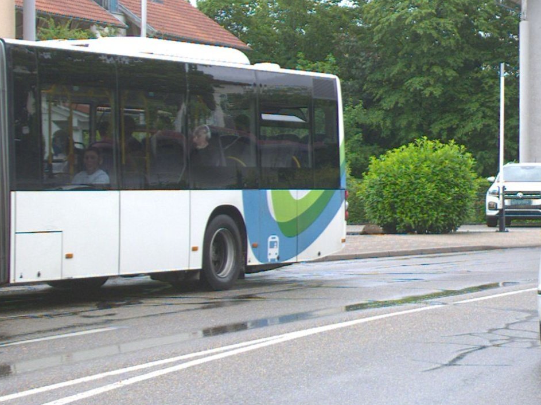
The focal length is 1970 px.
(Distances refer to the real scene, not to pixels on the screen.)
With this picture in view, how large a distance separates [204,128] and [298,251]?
9.74 feet

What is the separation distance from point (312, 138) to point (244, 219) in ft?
10.2

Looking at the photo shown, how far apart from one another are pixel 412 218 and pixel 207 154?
617 inches

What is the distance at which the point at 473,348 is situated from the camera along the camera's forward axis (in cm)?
1675

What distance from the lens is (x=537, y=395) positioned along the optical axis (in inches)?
529

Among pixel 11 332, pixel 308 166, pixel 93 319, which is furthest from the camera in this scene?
pixel 308 166

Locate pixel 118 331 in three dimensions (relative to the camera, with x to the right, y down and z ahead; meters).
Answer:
(-1.37, 1.16, 17.83)

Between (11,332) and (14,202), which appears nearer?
(11,332)

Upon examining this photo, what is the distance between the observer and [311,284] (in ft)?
82.8

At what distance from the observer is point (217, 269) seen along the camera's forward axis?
75.8 ft

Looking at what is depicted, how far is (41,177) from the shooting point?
20.0m

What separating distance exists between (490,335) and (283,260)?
286 inches

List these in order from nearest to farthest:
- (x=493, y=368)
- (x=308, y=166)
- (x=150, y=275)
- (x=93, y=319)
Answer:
1. (x=493, y=368)
2. (x=93, y=319)
3. (x=150, y=275)
4. (x=308, y=166)

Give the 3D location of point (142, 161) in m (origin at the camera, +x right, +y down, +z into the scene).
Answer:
(-1.60, -0.51, 24.62)

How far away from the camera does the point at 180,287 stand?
80.9 ft

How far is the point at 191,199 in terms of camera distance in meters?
22.6

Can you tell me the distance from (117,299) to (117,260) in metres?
1.09

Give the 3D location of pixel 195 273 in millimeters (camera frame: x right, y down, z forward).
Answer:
(-894, 840, 23352)

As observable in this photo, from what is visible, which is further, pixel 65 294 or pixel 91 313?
pixel 65 294

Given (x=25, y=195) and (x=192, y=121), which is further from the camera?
(x=192, y=121)

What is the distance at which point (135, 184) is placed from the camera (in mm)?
21663

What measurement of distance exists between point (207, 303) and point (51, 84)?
291 cm

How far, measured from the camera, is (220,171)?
23296 mm
